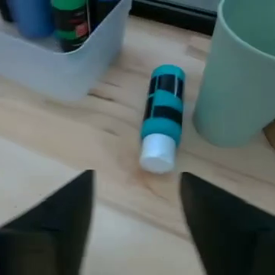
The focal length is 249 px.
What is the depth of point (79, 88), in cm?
23.7
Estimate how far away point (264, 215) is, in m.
0.067
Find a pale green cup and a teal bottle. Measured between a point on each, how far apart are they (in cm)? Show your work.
Pale green cup: pixel (267, 69), depth ≈ 14.0 cm
Teal bottle: pixel (163, 115), depth ≈ 19.9 cm
Gap across the image ≈ 5.2 cm
Depth gap = 19.9 − 14.0 = 5.9 cm
Total distance = √(gap across the image² + depth gap²) = √(5.2² + 5.9²) = 7.9 cm
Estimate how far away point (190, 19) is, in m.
0.306
